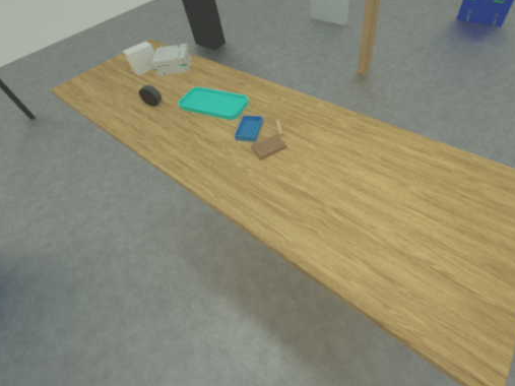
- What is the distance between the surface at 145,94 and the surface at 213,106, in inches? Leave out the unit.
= 11
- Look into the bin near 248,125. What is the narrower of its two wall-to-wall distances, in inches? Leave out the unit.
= 3
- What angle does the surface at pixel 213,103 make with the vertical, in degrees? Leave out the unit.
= 90
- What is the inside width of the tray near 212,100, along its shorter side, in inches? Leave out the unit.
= 5
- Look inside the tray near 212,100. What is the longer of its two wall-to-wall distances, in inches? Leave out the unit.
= 10
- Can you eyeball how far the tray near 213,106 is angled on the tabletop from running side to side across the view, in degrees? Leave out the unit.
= 26
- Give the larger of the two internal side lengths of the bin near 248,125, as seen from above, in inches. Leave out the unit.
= 4
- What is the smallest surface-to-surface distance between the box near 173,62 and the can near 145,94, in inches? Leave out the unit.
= 8
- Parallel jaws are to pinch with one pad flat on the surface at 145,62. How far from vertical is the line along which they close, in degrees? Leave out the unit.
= 90
